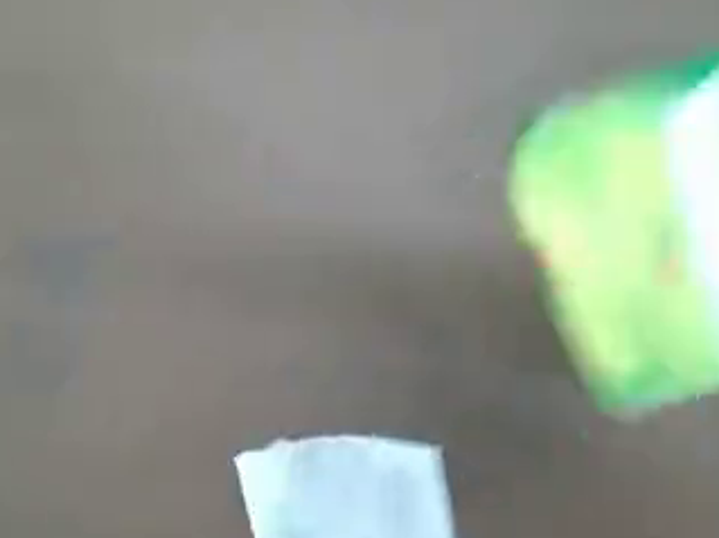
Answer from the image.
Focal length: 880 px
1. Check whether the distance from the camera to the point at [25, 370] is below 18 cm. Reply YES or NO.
NO.
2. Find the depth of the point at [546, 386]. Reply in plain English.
The distance from the camera to the point at [546, 386] is 40.9 cm.
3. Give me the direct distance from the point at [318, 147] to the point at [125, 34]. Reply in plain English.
As the crow flies, the point at [318, 147] to the point at [125, 34] is 10.6 cm.
